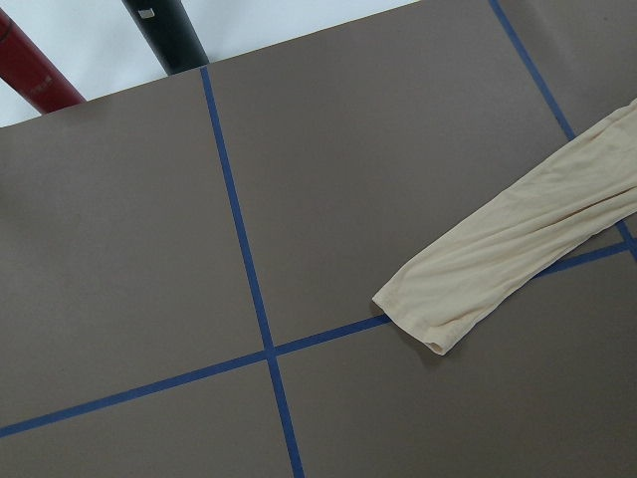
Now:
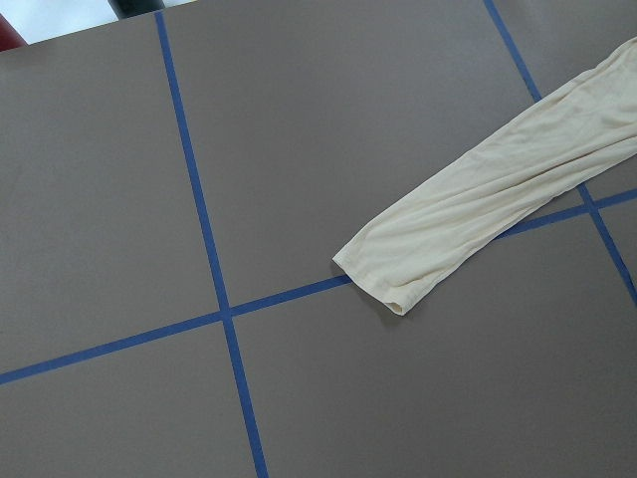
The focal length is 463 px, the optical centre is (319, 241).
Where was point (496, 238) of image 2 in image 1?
[535, 277]
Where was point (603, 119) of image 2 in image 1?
out of view
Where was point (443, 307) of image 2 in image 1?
[483, 346]
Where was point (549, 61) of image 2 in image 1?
[582, 100]
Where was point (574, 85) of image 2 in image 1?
[609, 122]
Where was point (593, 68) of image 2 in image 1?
[627, 105]
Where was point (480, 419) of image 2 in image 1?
[525, 462]
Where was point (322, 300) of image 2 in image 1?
[363, 339]
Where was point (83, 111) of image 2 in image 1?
[135, 161]
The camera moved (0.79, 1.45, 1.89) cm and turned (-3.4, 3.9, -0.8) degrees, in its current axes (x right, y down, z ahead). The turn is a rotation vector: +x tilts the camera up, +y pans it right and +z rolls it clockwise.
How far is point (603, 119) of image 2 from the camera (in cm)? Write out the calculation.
Same point in image 1: out of view, so can't triangulate
Depth ~ 52.1 cm
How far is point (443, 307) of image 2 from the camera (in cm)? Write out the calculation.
Same point in image 1: (483, 346)
Lens distortion: small
With the camera's turn undone = (483, 346) rotated by (3.4, -3.9, 0.8) degrees = (445, 318)
Shift in y = 318 - 307 = 11 px
Pixels from centre = 318 - 241 = 77 px
Depth = (focal length * move down - pixels from centre * move ahead) / shift = (463 * 1.45 - 77 * 1.89) / 11 = (671.35 - 145.53) / 11 = 525.82 / 11 = 47.8 cm
